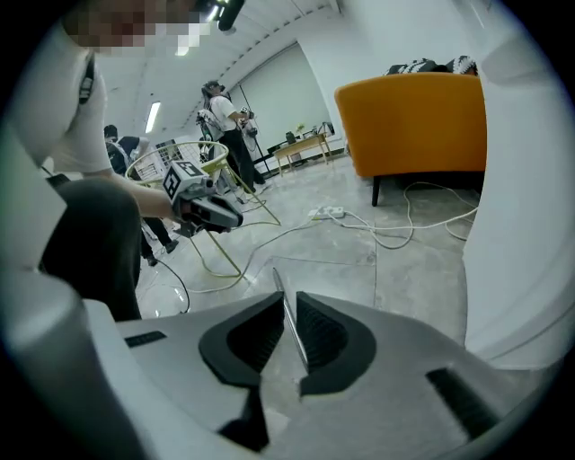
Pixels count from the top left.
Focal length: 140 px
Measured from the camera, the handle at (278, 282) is 44.1 centimeters away.
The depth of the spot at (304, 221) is 72.3 centimeters.
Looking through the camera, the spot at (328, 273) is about 40.1 centimeters away.
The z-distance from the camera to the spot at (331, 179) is 120.4 centimeters.
